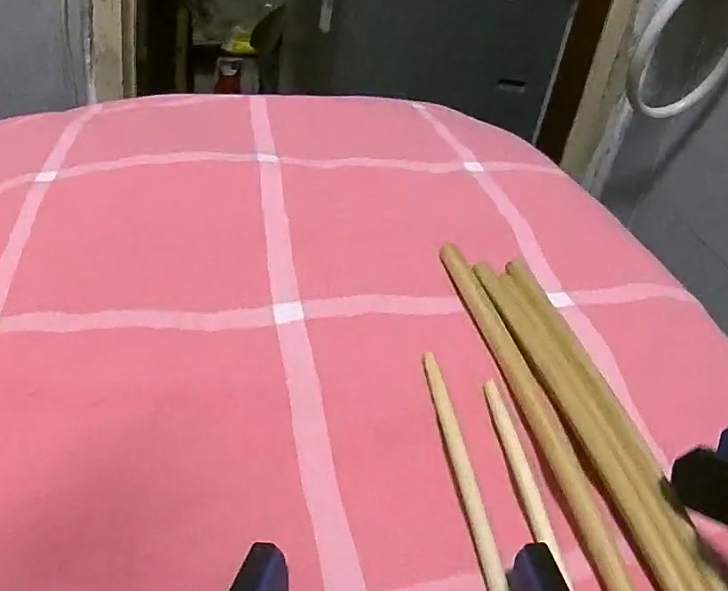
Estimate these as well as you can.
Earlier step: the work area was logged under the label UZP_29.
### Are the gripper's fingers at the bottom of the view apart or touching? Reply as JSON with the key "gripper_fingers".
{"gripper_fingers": "apart"}

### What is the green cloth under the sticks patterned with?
The cloth is pink, with paler crossing lines.

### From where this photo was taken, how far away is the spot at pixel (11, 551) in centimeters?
About 10.3 centimeters

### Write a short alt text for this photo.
Several thin wooden sticks lie on a cloth-covered surface in front of a robot gripper.

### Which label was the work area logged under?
The work area was logged under the label UZP_29.

